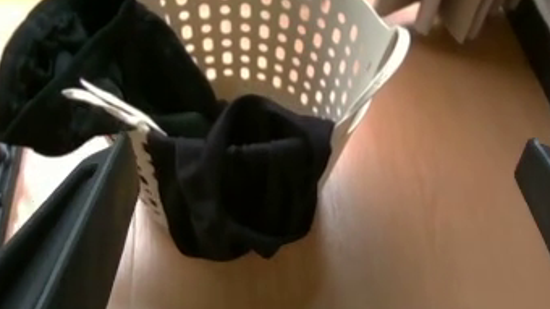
the point at (524, 57) camera depth: 101.8 cm.
nearest pick (the point at (364, 274), the point at (520, 55)): The point at (364, 274).
the point at (141, 67) depth: 59.2 cm.
